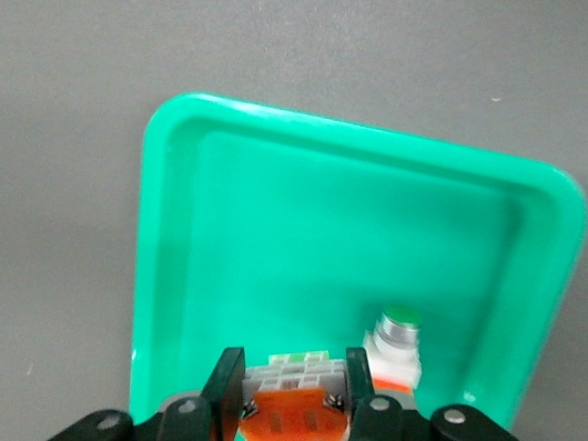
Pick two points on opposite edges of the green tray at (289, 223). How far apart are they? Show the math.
Real size: about 26.6 cm
Edges: (138, 255), (568, 279)
Apparent size = sqrt((568 - 138)^2 + (279 - 255)^2) = 431 px
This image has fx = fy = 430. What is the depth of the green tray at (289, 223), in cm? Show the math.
Distance = focal length * real size / apparent size = 430 * 26.6 / 431 = 26.5 cm
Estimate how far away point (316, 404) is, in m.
0.142
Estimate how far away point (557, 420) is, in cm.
31.0
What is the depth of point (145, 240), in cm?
27.6
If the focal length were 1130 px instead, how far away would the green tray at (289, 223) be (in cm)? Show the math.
Distance = focal length * real size / apparent size = 1130 * 26.6 / 431 = 69.7 cm
